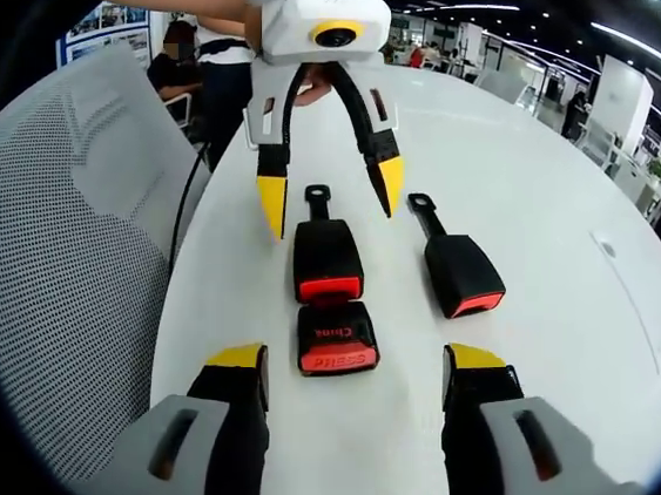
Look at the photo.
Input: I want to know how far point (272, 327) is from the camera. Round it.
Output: 0.18 m
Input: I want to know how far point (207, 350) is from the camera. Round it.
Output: 0.16 m
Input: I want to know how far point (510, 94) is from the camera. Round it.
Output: 0.89 m
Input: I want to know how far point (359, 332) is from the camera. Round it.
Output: 0.15 m
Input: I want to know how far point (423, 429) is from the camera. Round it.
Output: 0.12 m
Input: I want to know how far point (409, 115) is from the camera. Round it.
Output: 0.50 m
